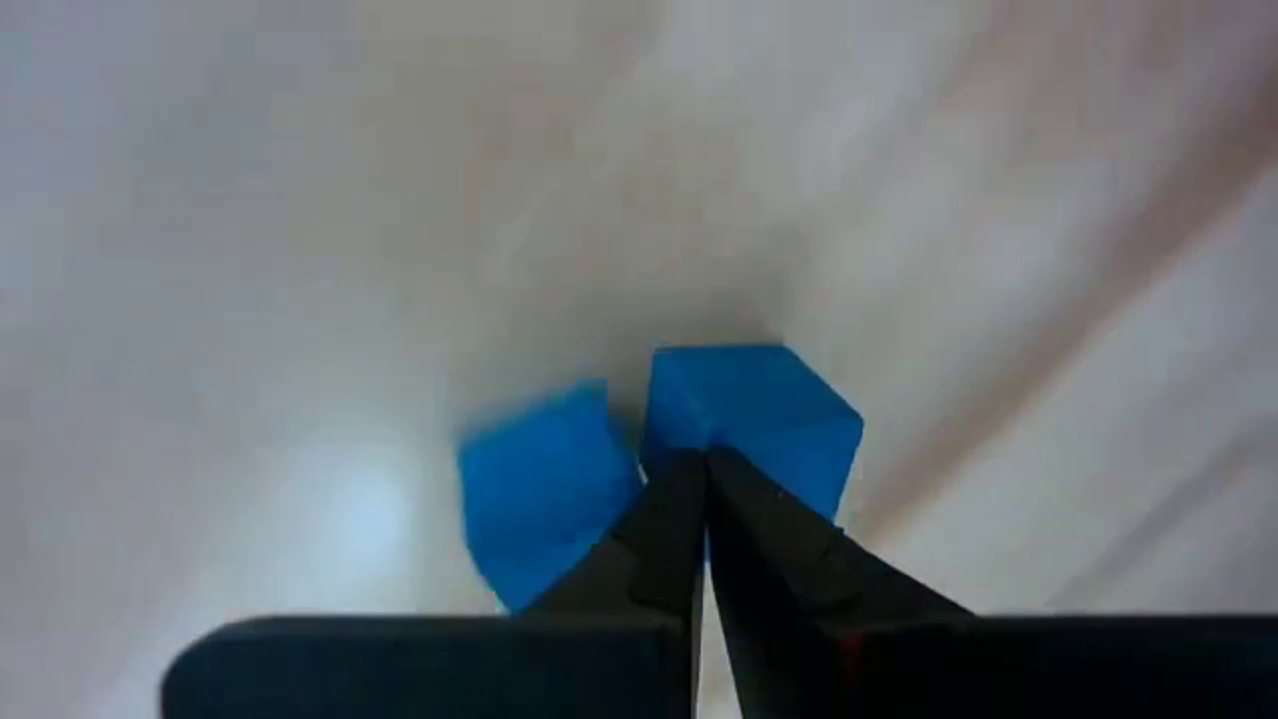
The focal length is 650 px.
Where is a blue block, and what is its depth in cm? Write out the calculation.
Pixel: (552, 482)
Edge pixels: (465, 536), (633, 457)
Apparent span = √((633 - 465)² + (536 - 457)²) = 186 px
True span ≈ 3.5 cm
Distance from the camera = focal length · true span / apparent span = 650 · 3.5 / 186 = 12.2 cm
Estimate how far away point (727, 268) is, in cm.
12.3
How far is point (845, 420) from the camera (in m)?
0.112
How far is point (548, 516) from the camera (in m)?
0.115
